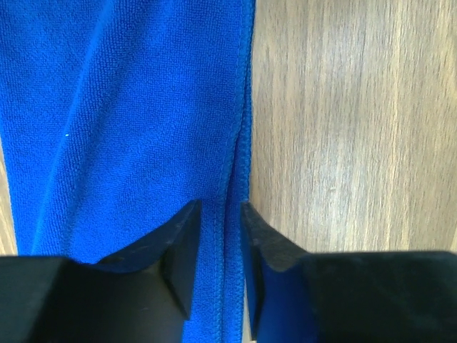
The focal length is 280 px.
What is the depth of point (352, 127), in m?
0.147
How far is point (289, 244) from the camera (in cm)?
8.7
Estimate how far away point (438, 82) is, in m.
0.137
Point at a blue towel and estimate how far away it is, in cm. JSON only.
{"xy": [126, 93], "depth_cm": 14.9}
